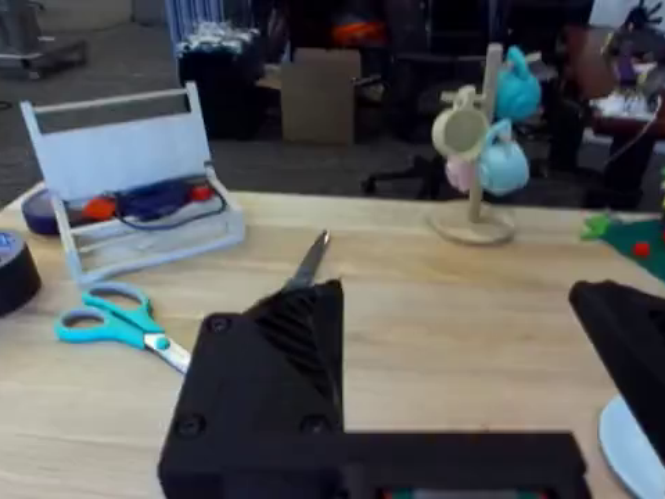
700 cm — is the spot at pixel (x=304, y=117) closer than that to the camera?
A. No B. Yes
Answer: B.
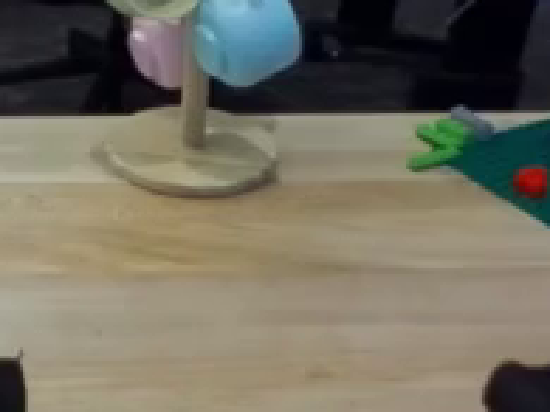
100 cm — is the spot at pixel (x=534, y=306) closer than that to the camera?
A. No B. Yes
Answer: B.
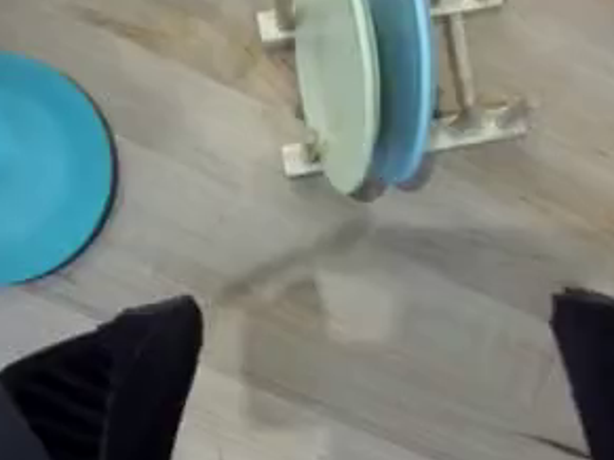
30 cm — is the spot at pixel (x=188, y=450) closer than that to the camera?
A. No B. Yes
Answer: A.
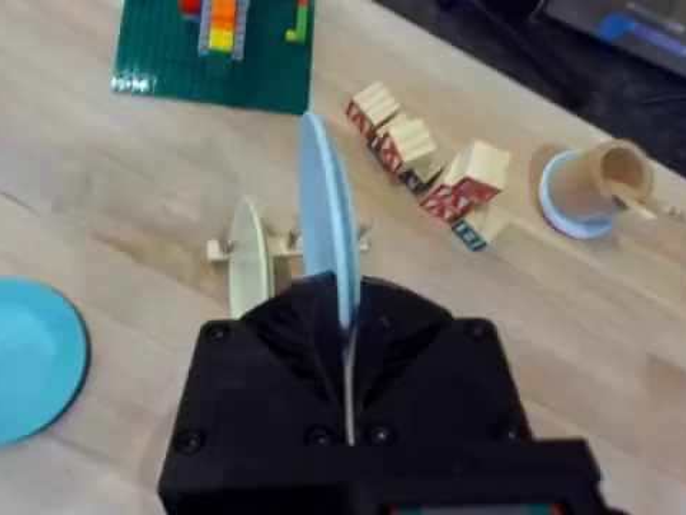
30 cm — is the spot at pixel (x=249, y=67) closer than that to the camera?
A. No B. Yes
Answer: A.
